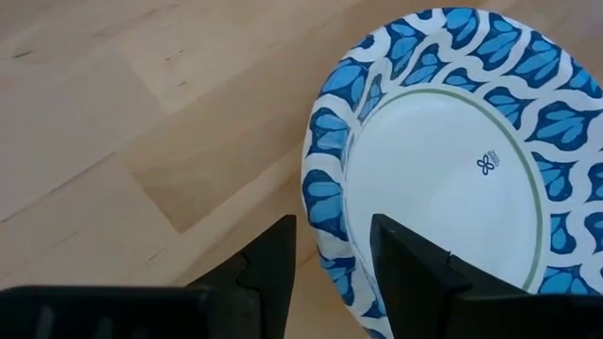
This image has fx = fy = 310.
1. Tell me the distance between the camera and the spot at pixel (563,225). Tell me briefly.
Estimated at 0.166m.
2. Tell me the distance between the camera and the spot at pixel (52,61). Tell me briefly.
Estimated at 0.126m.
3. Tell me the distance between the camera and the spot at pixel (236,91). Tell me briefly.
Estimated at 0.146m.
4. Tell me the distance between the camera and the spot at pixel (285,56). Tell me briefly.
Estimated at 0.157m.
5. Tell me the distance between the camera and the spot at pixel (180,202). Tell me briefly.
Estimated at 0.130m.
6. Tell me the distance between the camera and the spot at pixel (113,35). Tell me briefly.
Estimated at 0.135m.
